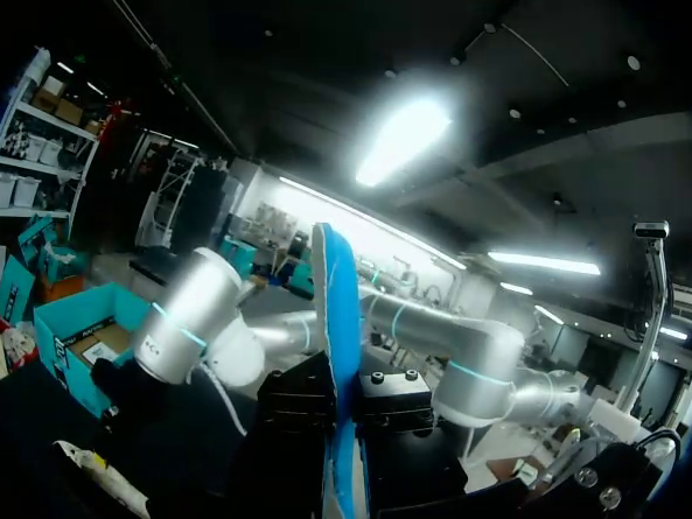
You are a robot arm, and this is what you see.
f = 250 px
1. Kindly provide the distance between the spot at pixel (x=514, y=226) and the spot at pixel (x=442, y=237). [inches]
Roughly 87.4 in in a straight line.
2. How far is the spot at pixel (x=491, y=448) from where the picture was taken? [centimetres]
169.4 cm, roughly.
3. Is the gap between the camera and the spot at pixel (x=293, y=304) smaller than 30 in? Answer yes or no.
No.
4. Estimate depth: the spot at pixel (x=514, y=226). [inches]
Around 144.4 in.
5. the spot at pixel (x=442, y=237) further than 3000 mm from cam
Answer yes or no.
Yes.
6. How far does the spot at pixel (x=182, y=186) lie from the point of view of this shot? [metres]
Looks like 3.344 m.
